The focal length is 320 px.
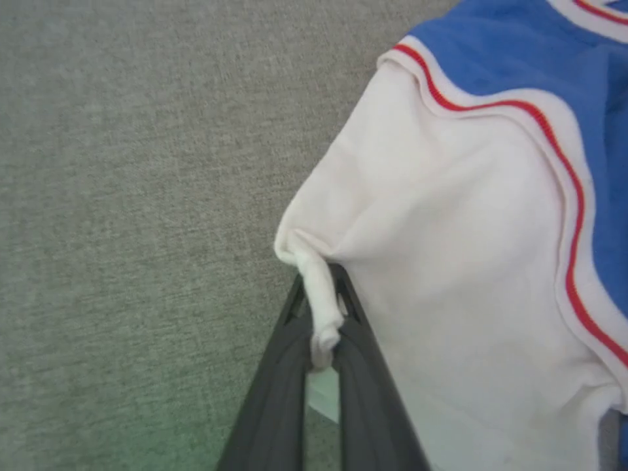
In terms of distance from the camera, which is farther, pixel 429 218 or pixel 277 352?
pixel 429 218

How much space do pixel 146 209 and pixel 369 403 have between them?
9.1 cm

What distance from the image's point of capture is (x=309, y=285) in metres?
0.09

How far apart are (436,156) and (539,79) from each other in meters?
0.05

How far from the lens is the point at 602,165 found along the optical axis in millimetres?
98

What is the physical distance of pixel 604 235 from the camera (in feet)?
0.33

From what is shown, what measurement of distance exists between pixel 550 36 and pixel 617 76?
0.03 meters

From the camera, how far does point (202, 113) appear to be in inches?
4.75

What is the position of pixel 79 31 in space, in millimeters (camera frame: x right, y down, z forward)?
(-96, -84, 131)

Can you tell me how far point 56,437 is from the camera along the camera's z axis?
9.3 cm

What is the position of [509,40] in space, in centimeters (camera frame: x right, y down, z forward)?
(7.9, -7.9, 12.2)

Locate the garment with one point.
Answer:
(474, 229)

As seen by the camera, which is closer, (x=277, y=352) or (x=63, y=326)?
(x=277, y=352)

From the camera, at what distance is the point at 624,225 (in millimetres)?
104

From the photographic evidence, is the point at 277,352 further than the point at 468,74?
No

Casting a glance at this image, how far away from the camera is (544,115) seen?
0.10 meters

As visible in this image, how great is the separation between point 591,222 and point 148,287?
14.4 centimetres

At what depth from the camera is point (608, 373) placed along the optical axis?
94 mm
